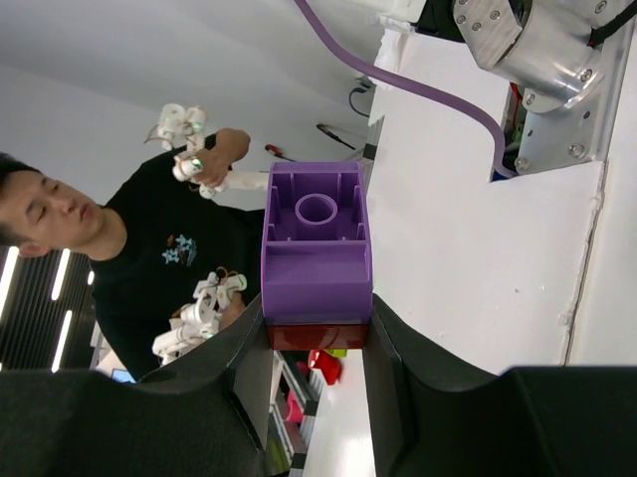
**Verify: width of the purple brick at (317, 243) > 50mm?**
nope

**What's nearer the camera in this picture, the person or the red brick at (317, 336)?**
the red brick

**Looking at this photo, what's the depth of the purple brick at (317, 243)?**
about 113mm

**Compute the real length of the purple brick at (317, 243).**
about 55mm

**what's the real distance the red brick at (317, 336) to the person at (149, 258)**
about 967mm

